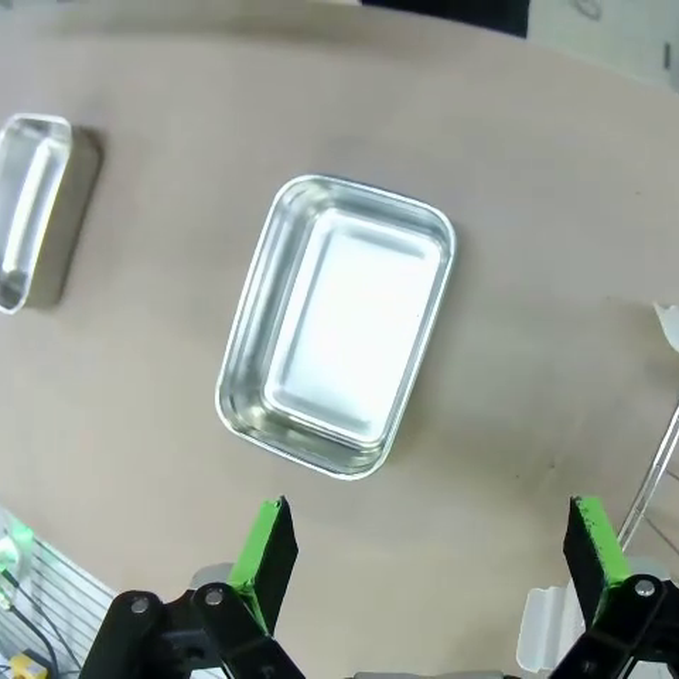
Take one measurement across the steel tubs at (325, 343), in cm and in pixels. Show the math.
Actual size ≈ 18.7 cm
Endpoints: (287, 458), (377, 189)
Size in pixels = √((377 − 287)² + (458 − 189)²) = 284 px
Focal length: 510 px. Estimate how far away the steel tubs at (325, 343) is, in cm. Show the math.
Depth = focal length × actual size / size in pixels = 510 × 18.7 / 284 = 33.6 cm
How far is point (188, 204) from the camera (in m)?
0.394
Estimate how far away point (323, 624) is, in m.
0.391
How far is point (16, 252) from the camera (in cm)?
43.5
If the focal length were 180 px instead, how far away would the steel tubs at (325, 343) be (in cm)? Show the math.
Depth = focal length × actual size / size in pixels = 180 × 18.7 / 284 = 11.9 cm
